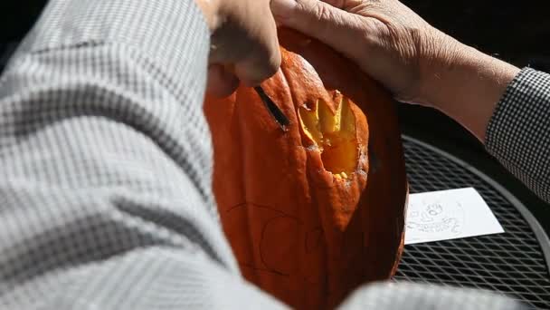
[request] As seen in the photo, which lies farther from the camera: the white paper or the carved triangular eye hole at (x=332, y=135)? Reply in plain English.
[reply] I think the white paper.
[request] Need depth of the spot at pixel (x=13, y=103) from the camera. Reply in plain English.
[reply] I'd say 0.67 m.
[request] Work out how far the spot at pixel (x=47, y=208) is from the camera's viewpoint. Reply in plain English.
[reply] I'd estimate 0.64 m.
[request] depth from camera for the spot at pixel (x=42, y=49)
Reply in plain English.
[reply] Roughly 0.69 m.
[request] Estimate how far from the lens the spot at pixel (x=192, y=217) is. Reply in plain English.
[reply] Roughly 0.67 m.
